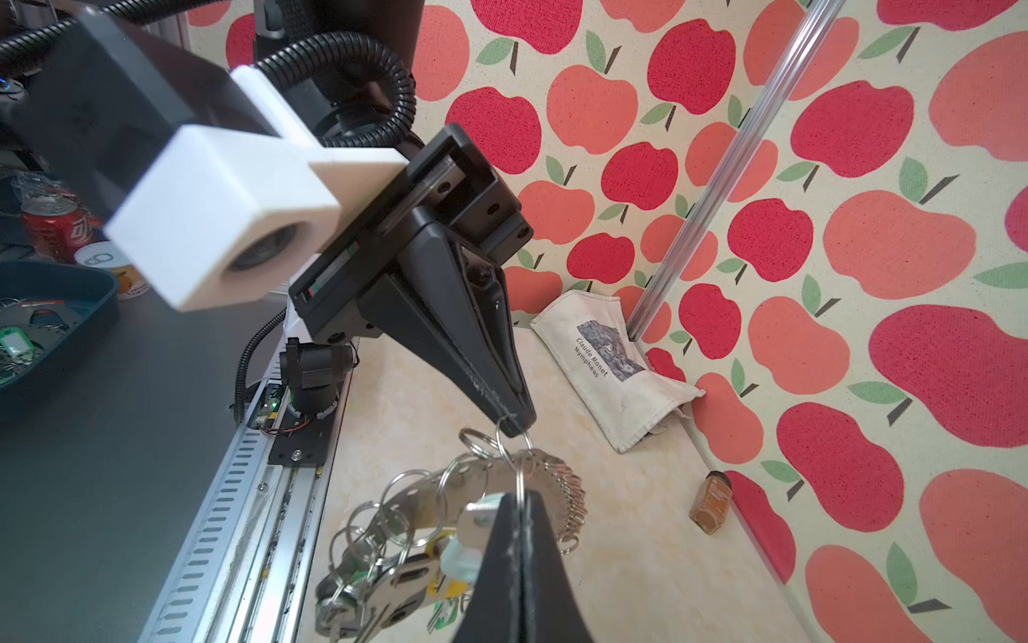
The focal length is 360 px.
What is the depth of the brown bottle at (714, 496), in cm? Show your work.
True span ≈ 10.7 cm
Edge pixels: (702, 528), (724, 473)
Apparent span = √((724 − 702)² + (528 − 473)²) = 59 px
Depth = focal length × true span ÷ apparent span = 360 × 10.7 ÷ 59 = 65.3 cm
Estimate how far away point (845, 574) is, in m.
0.551
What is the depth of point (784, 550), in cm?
63.2
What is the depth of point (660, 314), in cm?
99.5
